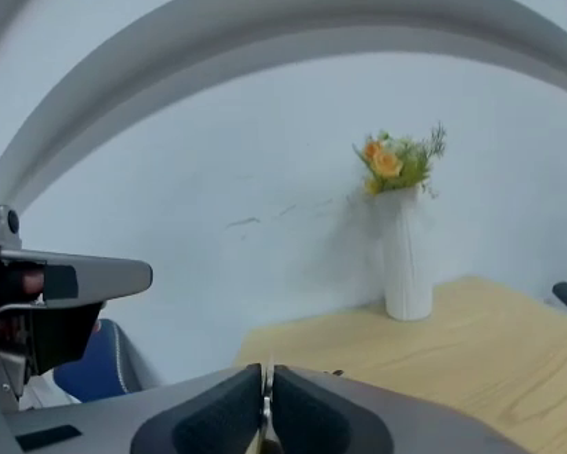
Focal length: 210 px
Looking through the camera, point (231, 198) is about 480 mm away.
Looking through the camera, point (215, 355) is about 488 mm away.
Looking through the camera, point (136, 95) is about 496 mm away.
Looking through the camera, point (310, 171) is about 469 mm away.
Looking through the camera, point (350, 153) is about 463 mm away.
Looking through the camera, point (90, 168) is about 510 mm away.
